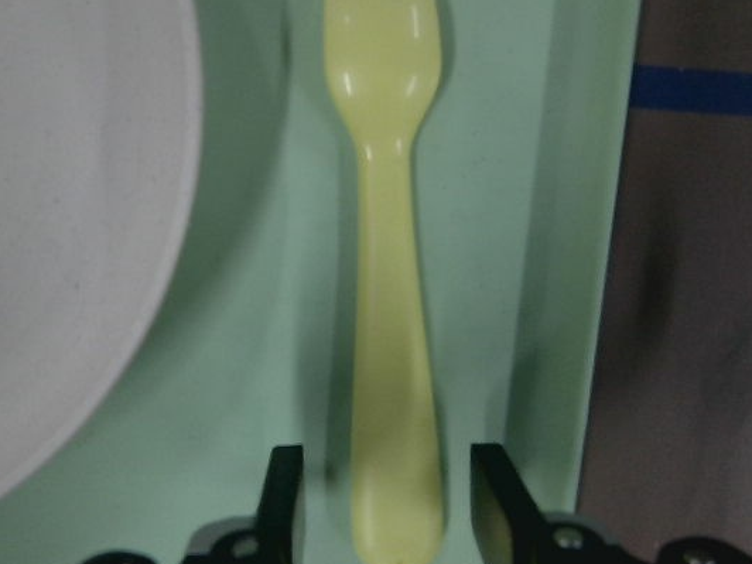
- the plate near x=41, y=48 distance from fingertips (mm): 131
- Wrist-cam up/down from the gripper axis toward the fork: up
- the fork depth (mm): 147
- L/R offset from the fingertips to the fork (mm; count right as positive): -2
